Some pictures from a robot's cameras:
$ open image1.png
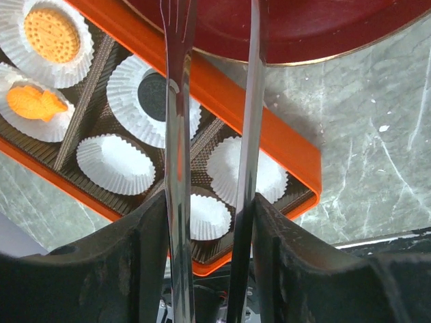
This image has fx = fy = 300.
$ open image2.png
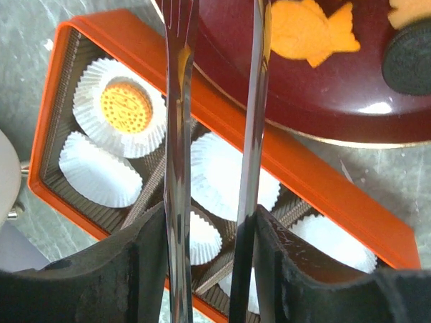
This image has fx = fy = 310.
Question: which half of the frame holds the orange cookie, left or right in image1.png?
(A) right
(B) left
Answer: (B) left

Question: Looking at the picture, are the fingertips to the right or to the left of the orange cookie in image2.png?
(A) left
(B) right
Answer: (B) right

